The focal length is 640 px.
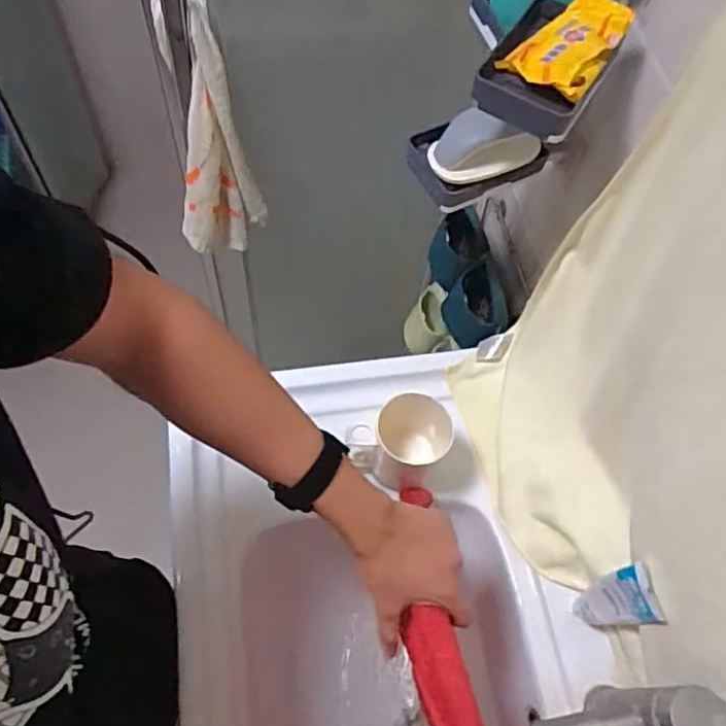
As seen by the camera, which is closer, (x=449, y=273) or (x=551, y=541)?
(x=551, y=541)

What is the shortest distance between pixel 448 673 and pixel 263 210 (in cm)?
65.4

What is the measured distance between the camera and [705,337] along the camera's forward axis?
44.7 centimetres

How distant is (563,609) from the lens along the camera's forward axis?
68.6 cm

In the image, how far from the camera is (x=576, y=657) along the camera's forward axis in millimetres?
667

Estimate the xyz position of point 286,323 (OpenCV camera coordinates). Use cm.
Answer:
(-14.1, -7.2, 118.5)

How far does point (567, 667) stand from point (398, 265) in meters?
0.666

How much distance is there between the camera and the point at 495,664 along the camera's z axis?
2.282ft

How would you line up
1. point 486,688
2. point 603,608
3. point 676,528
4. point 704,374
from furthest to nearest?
point 486,688, point 603,608, point 676,528, point 704,374

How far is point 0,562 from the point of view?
28.7cm

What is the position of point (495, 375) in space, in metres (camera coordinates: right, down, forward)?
(0.160, 0.015, 0.782)

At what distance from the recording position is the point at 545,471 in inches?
27.57

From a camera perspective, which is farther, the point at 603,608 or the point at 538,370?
the point at 538,370

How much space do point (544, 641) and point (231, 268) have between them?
66.0cm

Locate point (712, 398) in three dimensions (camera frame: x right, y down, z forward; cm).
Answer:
(23.7, 2.4, 44.3)

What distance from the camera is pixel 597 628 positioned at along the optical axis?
67.1 centimetres

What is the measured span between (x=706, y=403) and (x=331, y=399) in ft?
1.412

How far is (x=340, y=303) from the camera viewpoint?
116.2 cm

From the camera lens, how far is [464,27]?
2.716ft

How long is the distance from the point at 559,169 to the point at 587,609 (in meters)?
0.475

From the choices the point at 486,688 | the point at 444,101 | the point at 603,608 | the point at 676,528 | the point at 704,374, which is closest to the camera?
the point at 704,374

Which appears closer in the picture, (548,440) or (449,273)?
(548,440)

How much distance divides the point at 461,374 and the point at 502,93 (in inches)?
13.83
